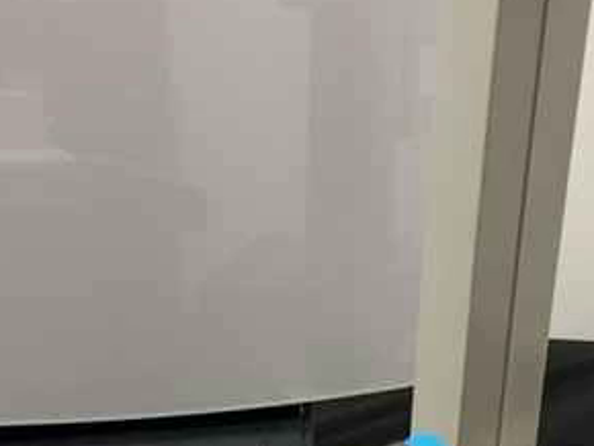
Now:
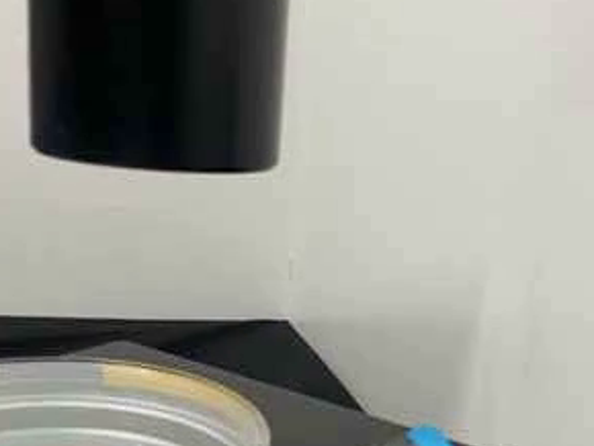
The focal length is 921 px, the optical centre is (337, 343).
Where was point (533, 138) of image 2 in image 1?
out of view
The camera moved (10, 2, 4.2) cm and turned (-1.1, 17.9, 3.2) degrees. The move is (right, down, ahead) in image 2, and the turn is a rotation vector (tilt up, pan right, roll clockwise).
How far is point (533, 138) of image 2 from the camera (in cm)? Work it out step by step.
Same point in image 1: out of view, so can't triangulate
Depth: about 45.0 cm
